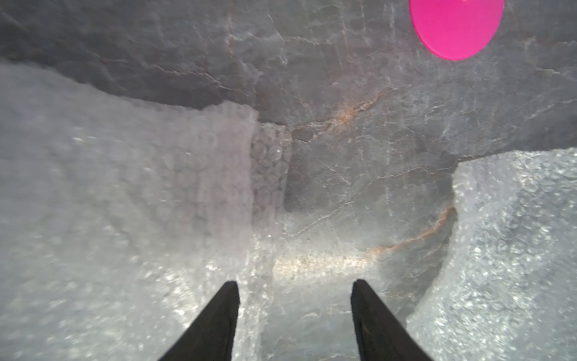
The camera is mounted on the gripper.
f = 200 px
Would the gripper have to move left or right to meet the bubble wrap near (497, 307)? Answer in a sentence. With the gripper as reference, the bubble wrap near (497, 307) sits to the right.
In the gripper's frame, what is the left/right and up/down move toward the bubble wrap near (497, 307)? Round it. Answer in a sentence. The in-plane displacement from the gripper axis to the bubble wrap near (497, 307) amounts to 8in right and 4in down.
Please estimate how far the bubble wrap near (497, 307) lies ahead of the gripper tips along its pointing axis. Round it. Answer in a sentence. Moving straight along its axis, the tool tip reaches the level of the bubble wrap near (497, 307) after 2in.
